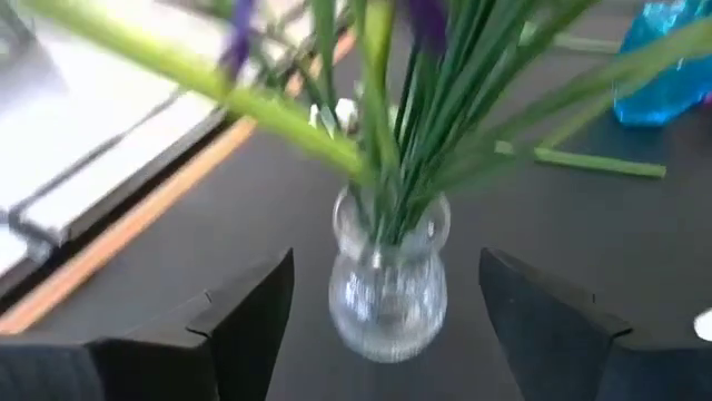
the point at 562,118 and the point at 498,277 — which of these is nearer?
the point at 498,277

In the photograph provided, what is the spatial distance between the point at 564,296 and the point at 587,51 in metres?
0.471

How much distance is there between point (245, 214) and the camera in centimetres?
32.8

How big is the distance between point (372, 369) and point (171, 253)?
195mm

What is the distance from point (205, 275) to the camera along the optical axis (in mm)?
296

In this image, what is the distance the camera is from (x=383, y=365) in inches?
9.73

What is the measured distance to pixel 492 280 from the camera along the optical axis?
99mm

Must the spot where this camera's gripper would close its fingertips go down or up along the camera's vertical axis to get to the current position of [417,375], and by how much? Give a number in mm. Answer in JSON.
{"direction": "down", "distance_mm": 97}

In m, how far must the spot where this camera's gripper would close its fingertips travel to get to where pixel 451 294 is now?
0.181

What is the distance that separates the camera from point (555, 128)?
36.1 centimetres

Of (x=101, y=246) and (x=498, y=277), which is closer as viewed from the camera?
(x=498, y=277)

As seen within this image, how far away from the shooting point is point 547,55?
431 mm

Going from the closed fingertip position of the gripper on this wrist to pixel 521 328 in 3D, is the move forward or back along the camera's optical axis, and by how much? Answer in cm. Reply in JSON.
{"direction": "back", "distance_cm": 2.5}

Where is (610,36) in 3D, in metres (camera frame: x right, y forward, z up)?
(0.313, 0.444, 0.208)

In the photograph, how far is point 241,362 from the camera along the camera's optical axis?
6.9 cm

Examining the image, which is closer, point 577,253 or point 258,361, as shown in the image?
point 258,361

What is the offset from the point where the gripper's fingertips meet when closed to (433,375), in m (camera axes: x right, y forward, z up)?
(0.040, 0.132, -0.097)

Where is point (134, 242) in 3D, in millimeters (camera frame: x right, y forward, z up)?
(-201, 320, -34)

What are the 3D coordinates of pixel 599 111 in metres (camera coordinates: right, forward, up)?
(0.248, 0.369, 0.095)

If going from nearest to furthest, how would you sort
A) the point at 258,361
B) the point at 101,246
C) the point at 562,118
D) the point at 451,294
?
the point at 258,361 < the point at 451,294 < the point at 101,246 < the point at 562,118

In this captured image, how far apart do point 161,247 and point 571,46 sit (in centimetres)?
50.6

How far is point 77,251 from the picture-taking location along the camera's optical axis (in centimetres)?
31.4

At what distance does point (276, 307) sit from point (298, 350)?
0.619 feet

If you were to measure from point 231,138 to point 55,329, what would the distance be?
222 millimetres

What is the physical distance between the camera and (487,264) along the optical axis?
10.3cm

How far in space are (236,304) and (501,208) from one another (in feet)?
0.940

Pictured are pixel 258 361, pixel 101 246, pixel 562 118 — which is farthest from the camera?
pixel 562 118
